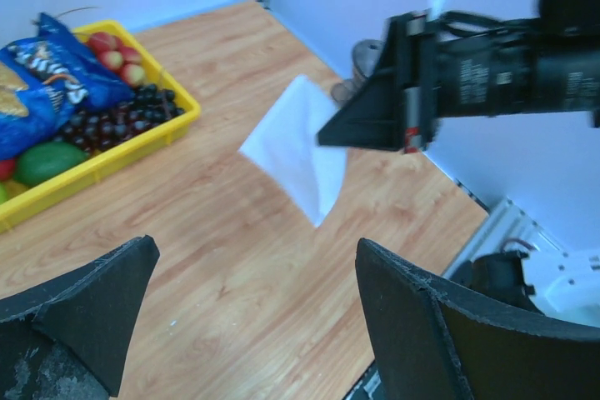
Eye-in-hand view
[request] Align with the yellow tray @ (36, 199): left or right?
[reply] left
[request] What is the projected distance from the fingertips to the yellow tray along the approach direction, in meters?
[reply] 0.196 m more.
